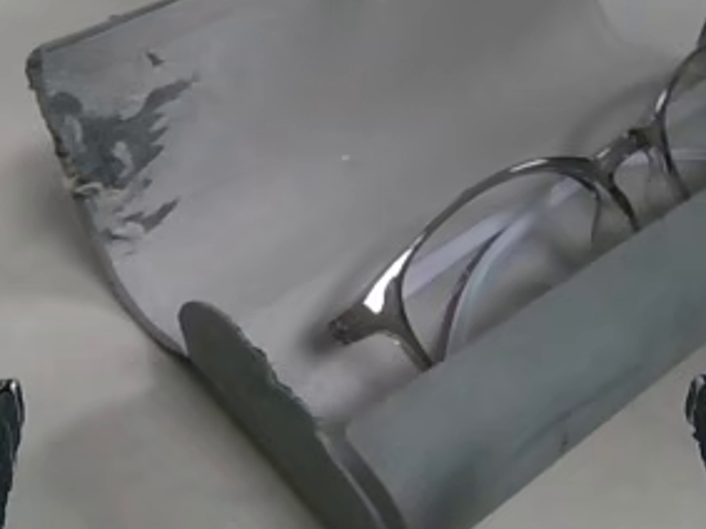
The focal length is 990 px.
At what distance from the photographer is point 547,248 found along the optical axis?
0.662ft

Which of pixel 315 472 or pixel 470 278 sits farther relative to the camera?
pixel 470 278

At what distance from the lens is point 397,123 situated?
0.23 metres

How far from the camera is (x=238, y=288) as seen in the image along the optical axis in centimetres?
19.3

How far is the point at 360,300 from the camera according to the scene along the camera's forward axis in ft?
0.62

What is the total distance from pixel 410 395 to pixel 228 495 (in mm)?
42

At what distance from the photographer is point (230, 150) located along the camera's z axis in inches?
8.28

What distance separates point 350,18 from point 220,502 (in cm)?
11.0

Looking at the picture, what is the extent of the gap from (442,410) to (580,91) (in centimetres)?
12.0

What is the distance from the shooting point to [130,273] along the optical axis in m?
0.20

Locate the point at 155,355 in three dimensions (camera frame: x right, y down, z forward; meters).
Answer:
(-0.039, 0.018, 0.190)

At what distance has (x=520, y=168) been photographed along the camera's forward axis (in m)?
0.21

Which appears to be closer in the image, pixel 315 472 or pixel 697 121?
pixel 315 472

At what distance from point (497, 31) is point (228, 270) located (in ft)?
0.33

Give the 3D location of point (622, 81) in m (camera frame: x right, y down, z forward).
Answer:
(0.065, -0.044, 0.248)

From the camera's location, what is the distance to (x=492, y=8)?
247mm

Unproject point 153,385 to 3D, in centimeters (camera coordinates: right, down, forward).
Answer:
(-3.8, 2.3, 18.5)

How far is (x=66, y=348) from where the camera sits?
0.625 ft

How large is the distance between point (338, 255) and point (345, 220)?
0.01 meters

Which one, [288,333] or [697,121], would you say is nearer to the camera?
[288,333]

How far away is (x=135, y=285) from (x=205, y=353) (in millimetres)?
28
